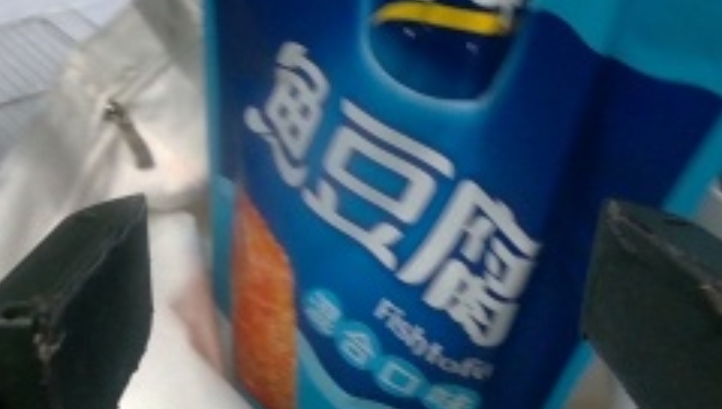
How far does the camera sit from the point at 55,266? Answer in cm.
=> Roughly 7.5 centimeters
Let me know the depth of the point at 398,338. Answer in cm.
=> Roughly 18.4 centimeters
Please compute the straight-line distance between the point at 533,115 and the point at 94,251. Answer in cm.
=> Roughly 10.2 centimeters
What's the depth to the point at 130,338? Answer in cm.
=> Roughly 8.8 centimeters
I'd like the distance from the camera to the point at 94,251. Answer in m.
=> Roughly 0.079 meters
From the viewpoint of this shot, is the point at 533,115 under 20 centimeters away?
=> Yes
